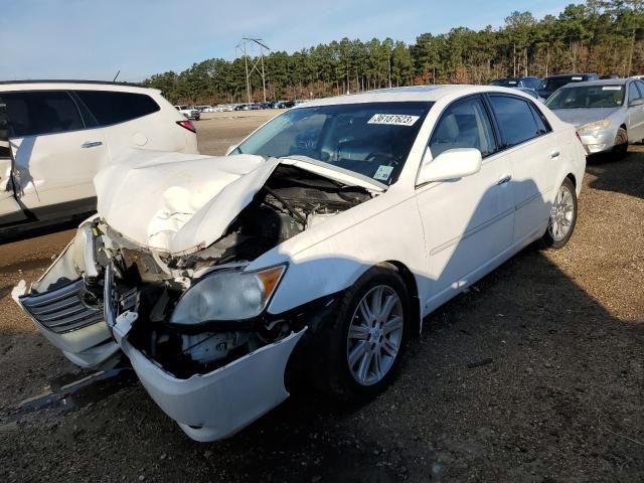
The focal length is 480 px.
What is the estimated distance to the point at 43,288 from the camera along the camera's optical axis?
3068 mm

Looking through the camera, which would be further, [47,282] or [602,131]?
[602,131]

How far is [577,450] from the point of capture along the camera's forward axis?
223cm

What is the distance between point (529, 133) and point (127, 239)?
3.34 meters

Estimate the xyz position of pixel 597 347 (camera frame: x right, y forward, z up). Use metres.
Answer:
(1.74, 3.06, -0.67)

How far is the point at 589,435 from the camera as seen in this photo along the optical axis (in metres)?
2.32

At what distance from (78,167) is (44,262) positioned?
3.86 feet

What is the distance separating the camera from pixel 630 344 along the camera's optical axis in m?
3.05

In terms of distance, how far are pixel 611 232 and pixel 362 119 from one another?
3.34 meters

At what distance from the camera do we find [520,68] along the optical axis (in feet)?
259

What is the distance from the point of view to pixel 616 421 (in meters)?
2.39

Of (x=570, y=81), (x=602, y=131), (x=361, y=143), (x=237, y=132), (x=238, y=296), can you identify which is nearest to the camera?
(x=238, y=296)

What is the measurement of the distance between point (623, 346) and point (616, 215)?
10.6 feet

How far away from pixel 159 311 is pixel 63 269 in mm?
1186

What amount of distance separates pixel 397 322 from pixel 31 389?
231 cm

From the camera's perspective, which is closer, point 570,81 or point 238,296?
point 238,296

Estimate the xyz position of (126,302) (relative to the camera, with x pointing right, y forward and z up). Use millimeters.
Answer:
(-965, 2379, -300)

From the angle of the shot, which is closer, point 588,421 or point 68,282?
point 588,421

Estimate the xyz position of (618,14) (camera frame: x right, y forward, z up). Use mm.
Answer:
(39864, 64875, 30524)

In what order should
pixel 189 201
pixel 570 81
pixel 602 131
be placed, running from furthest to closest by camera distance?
pixel 570 81, pixel 602 131, pixel 189 201

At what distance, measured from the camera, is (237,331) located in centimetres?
214

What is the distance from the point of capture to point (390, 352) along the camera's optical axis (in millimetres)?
2773

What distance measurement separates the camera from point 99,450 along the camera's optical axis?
8.13 feet
